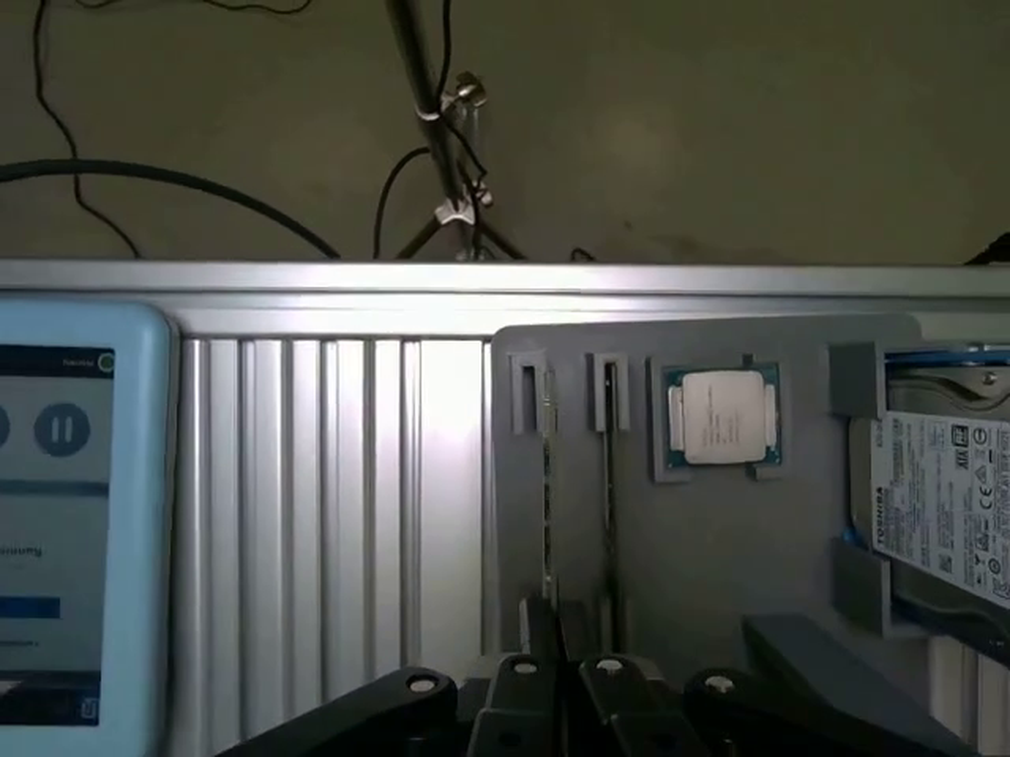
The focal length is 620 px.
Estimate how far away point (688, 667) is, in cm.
29.8
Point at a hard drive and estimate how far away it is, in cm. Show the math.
Position in the image: (944, 453)
Endpoints: (929, 354), (929, 625)
Span in the image = 625 - 354 = 271 px
True span ≈ 10.9 cm
Depth = focal length × true span / span in the image = 620 × 10.9 / 271 = 24.9 cm
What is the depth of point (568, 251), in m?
1.15
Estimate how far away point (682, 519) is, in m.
0.30
